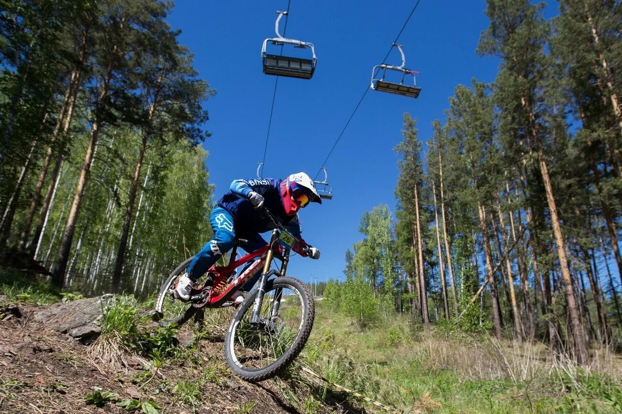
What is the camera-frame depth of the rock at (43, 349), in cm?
224.6
